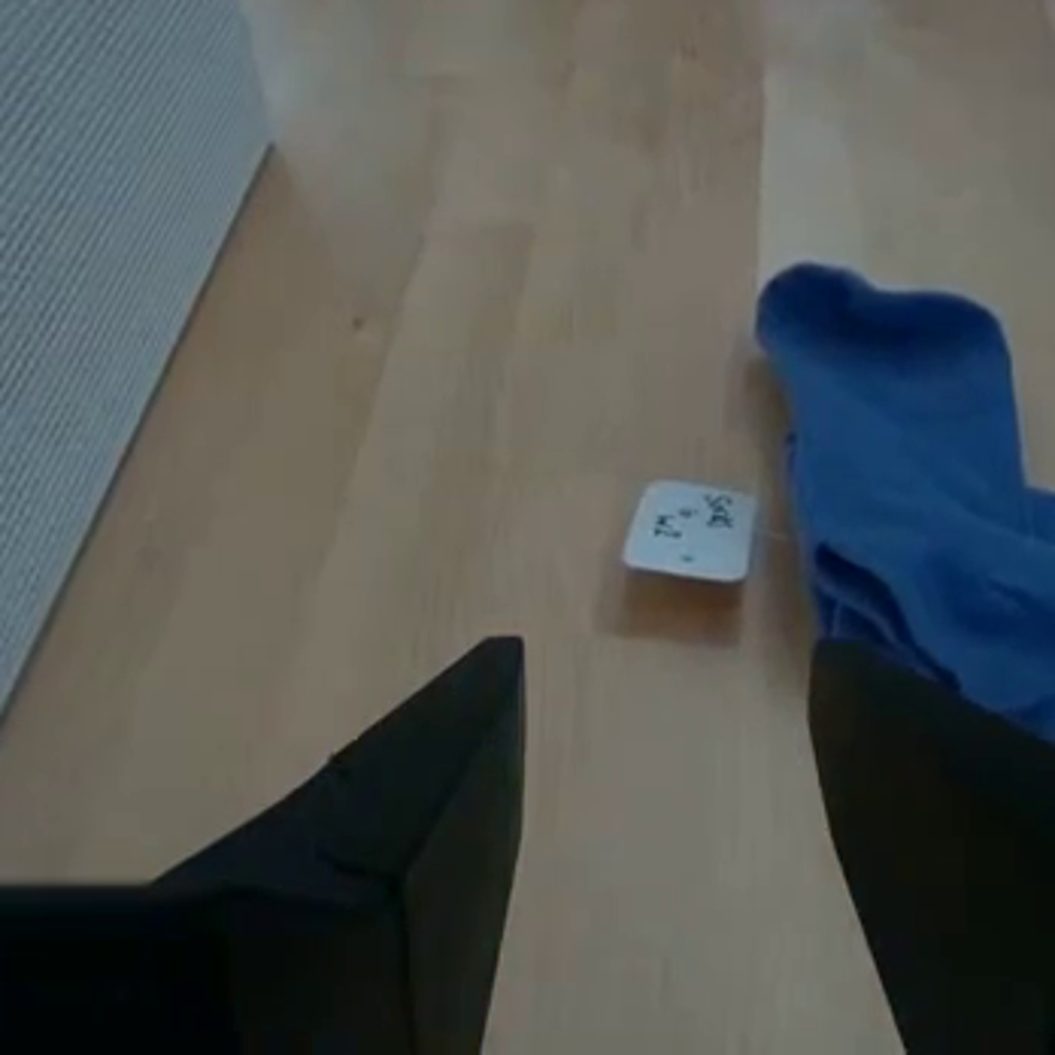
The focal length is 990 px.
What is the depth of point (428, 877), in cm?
6.4
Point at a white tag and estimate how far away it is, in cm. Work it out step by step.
Position in the image: (686, 541)
Edge pixels: (634, 521), (751, 541)
Size in pixels = sqrt((751 - 634)^2 + (541 - 521)^2) = 119 px
Actual size: about 3.5 cm
Distance from the camera = focal length * actual size / size in pixels = 990 * 3.5 / 119 = 29.1 cm
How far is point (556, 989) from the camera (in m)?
0.23
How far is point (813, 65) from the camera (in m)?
0.43
